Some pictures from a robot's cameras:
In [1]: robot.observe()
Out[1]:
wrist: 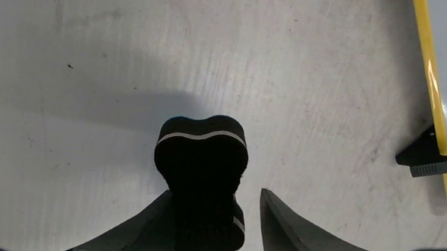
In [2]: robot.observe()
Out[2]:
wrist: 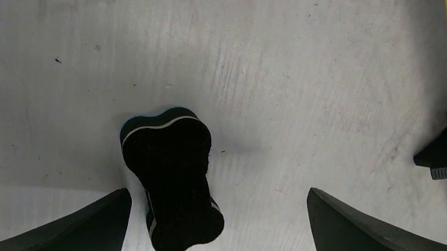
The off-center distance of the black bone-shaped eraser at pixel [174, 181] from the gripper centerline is 0.8 inches left.
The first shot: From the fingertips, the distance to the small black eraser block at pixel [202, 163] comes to 1.1 inches.
